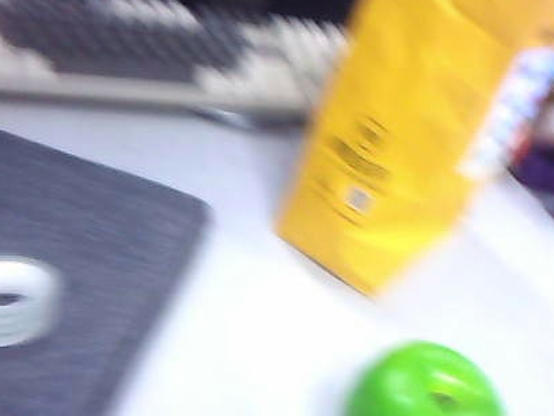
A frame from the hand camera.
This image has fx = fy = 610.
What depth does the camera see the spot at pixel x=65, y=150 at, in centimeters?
I'd estimate 47.8 cm.
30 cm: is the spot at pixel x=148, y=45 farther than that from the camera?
Yes.
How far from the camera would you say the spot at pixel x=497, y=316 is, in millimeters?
443 mm from the camera.
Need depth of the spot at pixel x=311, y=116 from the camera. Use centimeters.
Approximately 59.4 cm.
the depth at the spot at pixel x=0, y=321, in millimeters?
That's 299 mm.
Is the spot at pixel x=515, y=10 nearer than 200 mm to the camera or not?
No.
